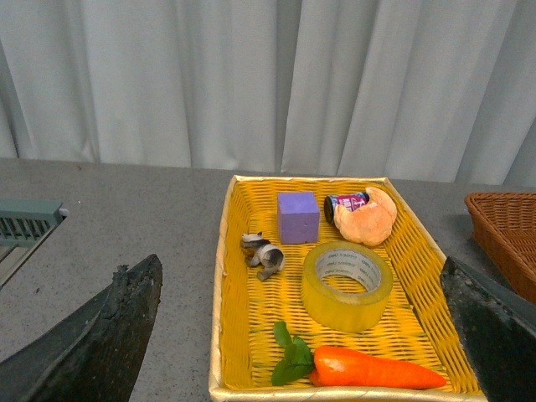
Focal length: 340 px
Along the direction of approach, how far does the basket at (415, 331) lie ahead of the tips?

Approx. 19.1 cm

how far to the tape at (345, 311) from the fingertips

Approx. 30.2 cm

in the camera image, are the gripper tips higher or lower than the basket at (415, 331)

Higher

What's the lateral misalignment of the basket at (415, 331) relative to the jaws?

Right by 16.8 cm

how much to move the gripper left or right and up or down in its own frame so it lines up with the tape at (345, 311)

Right by 7.8 cm, then down by 22.4 cm

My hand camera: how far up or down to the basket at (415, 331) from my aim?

Down by 26.3 cm

